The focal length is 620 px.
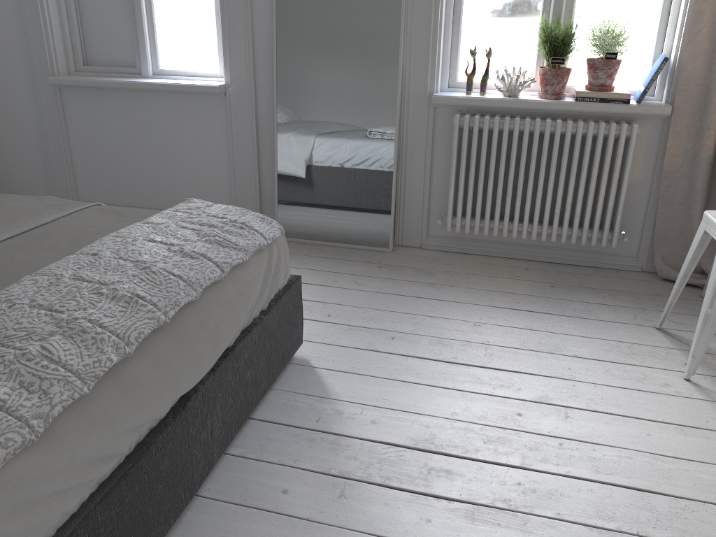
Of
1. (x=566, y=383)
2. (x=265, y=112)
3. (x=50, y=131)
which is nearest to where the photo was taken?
(x=566, y=383)

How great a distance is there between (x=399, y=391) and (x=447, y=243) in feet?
4.62

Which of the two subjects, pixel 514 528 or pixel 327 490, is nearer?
pixel 514 528

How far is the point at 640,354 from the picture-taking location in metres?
2.36

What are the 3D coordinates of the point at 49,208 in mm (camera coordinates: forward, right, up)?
(2080, -1033, 193)

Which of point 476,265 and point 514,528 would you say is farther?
point 476,265

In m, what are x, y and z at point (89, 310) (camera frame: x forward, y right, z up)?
(1.32, -0.57, -0.09)

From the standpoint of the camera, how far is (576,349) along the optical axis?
2.39 m

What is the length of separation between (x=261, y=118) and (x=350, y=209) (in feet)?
2.31

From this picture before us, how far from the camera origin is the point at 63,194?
3.91 m

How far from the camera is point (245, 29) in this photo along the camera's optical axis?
3218mm

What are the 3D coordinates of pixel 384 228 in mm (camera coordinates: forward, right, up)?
(3307, 144, 203)

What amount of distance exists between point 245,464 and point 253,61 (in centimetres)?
225

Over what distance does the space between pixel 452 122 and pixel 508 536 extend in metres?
2.13

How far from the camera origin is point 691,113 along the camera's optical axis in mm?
2766

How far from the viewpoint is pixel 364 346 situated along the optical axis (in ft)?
7.83

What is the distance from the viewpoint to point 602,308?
8.97 ft

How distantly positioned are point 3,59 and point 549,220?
328cm

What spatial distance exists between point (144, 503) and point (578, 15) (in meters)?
2.76

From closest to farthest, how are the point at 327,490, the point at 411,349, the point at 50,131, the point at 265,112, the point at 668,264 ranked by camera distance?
the point at 327,490
the point at 411,349
the point at 668,264
the point at 265,112
the point at 50,131

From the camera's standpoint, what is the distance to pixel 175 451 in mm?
1464

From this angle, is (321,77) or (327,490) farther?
(321,77)

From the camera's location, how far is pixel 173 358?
1389mm
